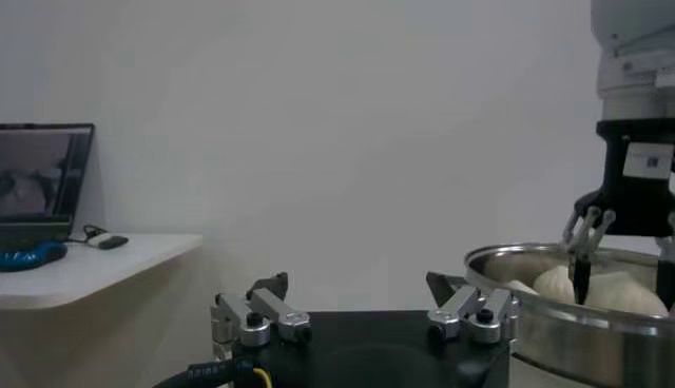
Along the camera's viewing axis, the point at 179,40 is 70 centimeters out.
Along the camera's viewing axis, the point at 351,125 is 69 centimeters out.
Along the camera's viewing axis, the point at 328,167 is 70 centimeters out.
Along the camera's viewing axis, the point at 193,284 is 75 centimeters out.
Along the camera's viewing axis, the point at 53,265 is 50 centimeters out.
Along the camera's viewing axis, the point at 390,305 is 72 centimeters out.
